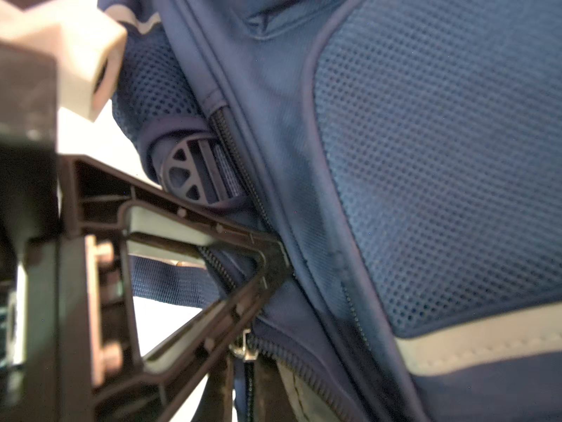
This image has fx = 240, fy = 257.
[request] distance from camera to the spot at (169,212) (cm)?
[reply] 7.1 cm.
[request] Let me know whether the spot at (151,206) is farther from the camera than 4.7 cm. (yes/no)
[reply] Yes.
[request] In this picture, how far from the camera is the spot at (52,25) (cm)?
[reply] 6.0 cm.
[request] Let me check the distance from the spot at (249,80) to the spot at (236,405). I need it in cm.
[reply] 10.4 cm.
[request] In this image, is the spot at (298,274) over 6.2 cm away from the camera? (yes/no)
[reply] Yes.
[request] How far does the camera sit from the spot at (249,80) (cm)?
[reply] 8.3 cm.
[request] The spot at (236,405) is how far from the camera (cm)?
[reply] 7.8 cm.
